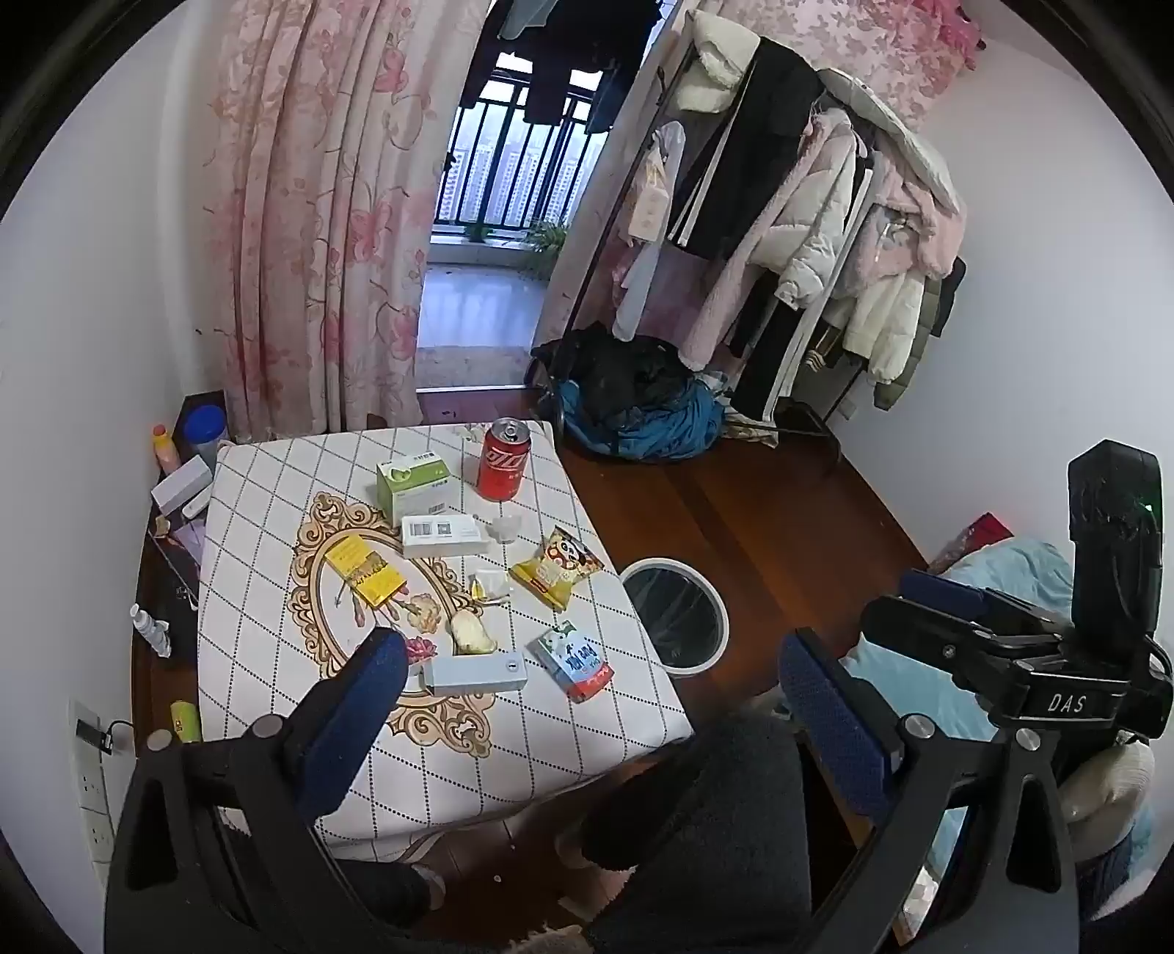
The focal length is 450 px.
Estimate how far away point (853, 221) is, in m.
0.947
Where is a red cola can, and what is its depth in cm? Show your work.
Pixel: (504, 459)
Opposite edges: (481, 455), (526, 464)
Apparent span = √((526 - 481)² + (464 - 455)²) = 46 px
True span ≈ 6.3 cm
Depth = focal length × true span / apparent span = 450 × 6.3 / 46 = 61.6 cm
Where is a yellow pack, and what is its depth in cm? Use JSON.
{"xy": [365, 569], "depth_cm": 49.1}
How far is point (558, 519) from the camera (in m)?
0.666
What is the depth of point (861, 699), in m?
0.076
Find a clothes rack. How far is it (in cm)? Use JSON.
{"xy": [807, 221], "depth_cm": 91.3}
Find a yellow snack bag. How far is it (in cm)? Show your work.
Pixel: (558, 567)
Opposite edges: (534, 593), (580, 541)
Apparent span = √((580 - 534)² + (593 - 541)²) = 69 px
True span ≈ 9.3 cm
Depth = focal length × true span / apparent span = 450 × 9.3 / 69 = 60.7 cm
